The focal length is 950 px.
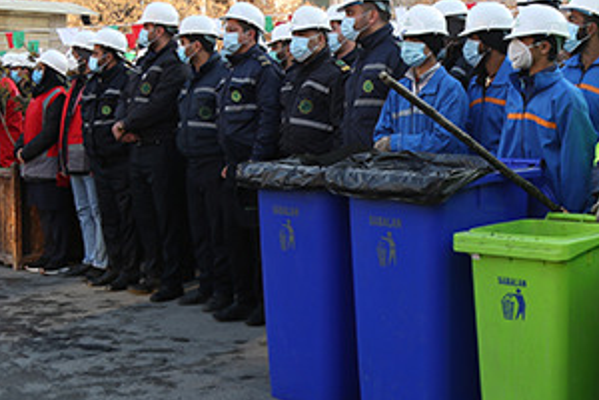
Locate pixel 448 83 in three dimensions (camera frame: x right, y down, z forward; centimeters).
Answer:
(92, -72, 580)

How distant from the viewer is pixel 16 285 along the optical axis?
32.3 ft

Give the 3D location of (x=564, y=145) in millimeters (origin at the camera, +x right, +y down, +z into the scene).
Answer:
(1483, -305, 5193)

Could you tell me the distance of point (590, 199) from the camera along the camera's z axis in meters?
5.21

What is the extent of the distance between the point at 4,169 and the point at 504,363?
7.78 meters

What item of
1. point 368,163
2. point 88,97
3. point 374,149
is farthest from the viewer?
point 88,97

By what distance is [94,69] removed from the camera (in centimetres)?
974

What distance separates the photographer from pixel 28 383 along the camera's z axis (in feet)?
20.8

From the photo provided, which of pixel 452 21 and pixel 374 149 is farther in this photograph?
pixel 452 21

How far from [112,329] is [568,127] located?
4.13 meters

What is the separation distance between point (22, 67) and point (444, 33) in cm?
732

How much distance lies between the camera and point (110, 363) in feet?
22.0

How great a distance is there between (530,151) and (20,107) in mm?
7200

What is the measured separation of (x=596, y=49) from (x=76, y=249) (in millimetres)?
6547

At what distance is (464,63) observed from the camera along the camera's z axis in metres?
7.67

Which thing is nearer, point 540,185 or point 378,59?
point 540,185

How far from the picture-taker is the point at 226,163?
8055 mm

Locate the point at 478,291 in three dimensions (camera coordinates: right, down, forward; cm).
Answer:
(82, 42, 433)

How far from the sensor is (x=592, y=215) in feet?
16.0

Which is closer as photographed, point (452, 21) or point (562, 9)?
point (562, 9)

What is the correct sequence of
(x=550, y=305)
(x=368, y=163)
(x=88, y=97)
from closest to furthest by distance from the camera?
(x=550, y=305) < (x=368, y=163) < (x=88, y=97)

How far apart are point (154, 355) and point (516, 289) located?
11.2ft

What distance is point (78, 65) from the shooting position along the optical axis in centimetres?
1032
